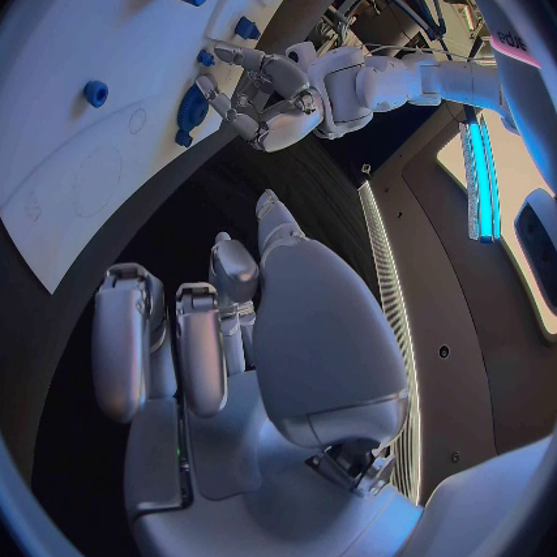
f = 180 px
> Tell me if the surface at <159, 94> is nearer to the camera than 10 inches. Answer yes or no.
Yes.
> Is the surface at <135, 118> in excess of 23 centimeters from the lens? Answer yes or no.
No.
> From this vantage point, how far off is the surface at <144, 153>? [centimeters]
The distance between the lens and the surface at <144, 153> is 15.2 centimeters.
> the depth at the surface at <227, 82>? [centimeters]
The surface at <227, 82> lies at roughly 22.1 centimeters from the camera.
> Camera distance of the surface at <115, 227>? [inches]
Relative to the camera, the surface at <115, 227> sits at a depth of 7.1 inches.
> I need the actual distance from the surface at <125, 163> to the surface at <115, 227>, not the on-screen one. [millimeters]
The surface at <125, 163> and the surface at <115, 227> sit about 93 millimeters from each other.
